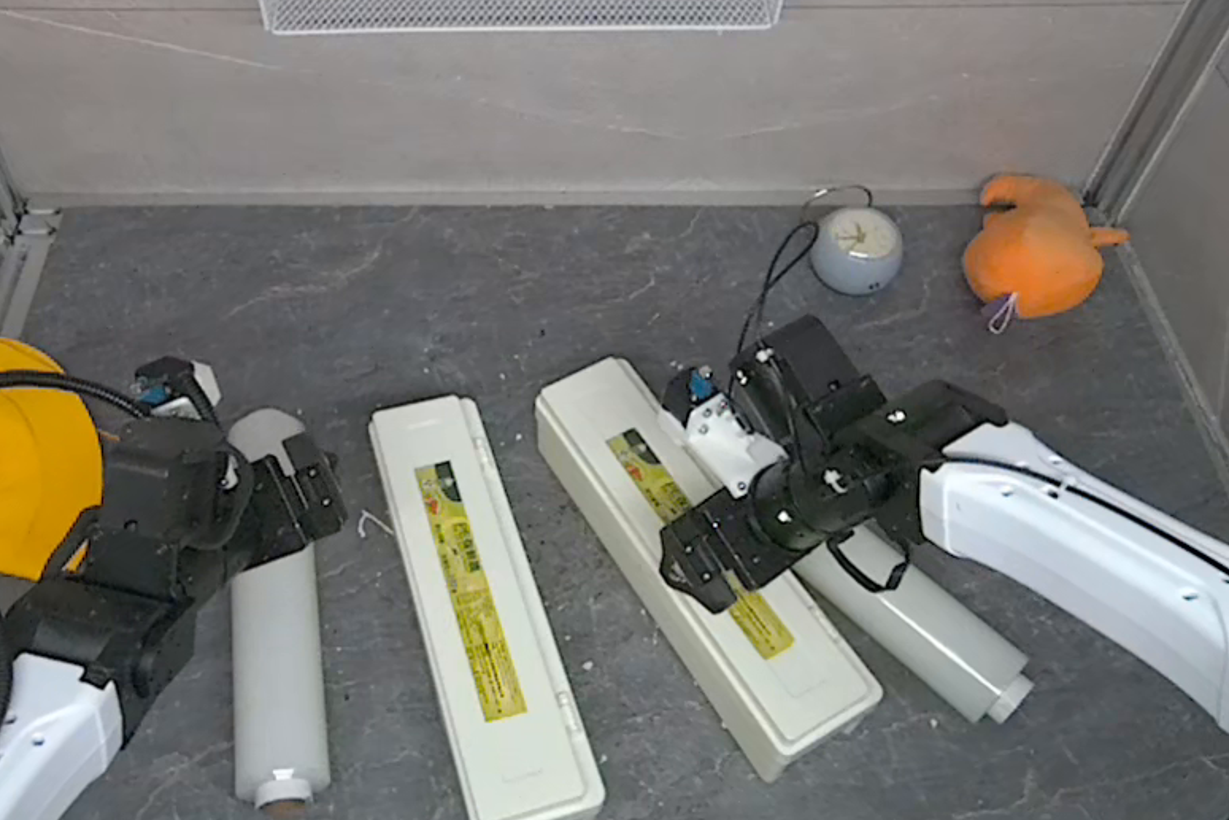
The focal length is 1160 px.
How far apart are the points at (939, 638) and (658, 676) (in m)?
0.215
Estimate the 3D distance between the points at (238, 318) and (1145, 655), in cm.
84.0
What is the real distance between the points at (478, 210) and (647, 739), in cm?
56.2
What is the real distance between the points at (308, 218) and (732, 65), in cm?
46.1
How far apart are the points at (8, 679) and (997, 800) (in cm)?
69.5
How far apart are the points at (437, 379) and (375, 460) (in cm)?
16.2
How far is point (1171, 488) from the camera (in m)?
1.018
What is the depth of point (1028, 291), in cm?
107.9
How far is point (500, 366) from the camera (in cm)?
109.5
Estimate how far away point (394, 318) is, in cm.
113.6
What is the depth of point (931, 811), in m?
0.842
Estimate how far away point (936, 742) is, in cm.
87.6
